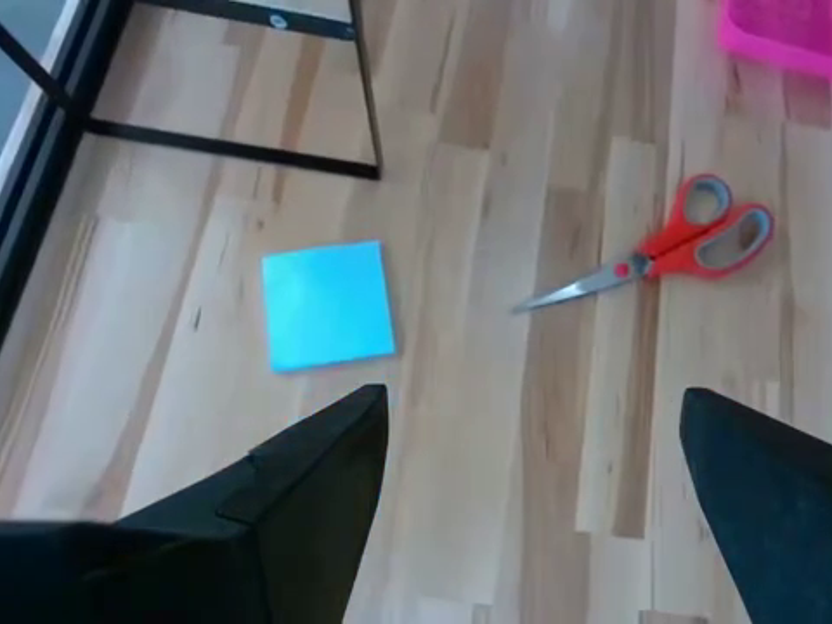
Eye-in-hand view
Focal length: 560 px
If a vertical line swept across the image from right to left, which would it hit last: the scissors or the light-blue notepad? -> the light-blue notepad
Suppose the picture is spun 180°: on which side of the scissors does the light-blue notepad land, left or right? -> right
